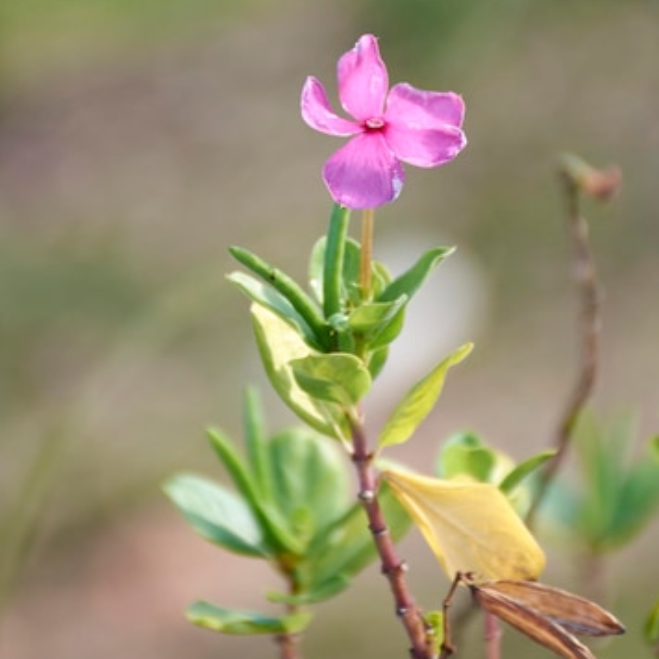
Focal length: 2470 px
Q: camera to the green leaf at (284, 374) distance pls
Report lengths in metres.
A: 0.505 m
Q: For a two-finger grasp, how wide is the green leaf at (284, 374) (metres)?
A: 0.012 m
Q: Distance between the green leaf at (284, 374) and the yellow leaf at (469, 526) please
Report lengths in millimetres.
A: 49 mm
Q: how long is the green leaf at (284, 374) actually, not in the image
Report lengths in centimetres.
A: 3.3 cm
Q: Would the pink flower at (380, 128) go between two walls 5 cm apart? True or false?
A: True
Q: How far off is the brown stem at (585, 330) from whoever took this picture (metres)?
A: 0.629 m
